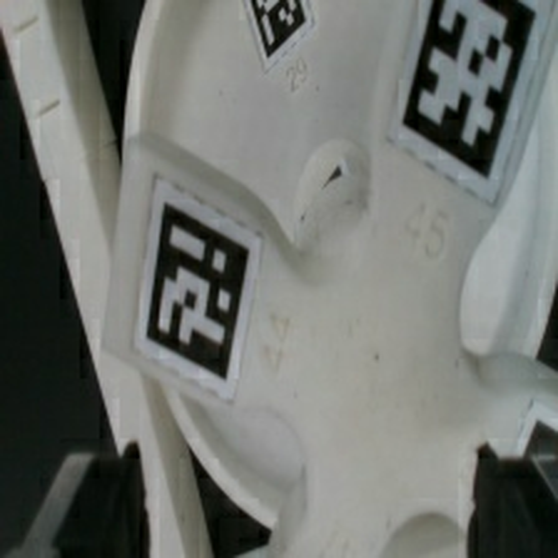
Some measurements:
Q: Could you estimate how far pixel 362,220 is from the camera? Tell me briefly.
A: The z-distance from the camera to pixel 362,220 is 8.9 cm.
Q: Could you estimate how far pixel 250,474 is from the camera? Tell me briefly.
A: The z-distance from the camera to pixel 250,474 is 21.5 cm.
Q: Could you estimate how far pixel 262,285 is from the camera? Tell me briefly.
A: The z-distance from the camera to pixel 262,285 is 8.8 cm.
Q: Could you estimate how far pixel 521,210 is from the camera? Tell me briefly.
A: The z-distance from the camera to pixel 521,210 is 18.7 cm.
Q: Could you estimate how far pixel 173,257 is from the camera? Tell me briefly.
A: The z-distance from the camera to pixel 173,257 is 8.8 cm.
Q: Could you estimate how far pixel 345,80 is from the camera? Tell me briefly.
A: The z-distance from the camera to pixel 345,80 is 18.3 cm.
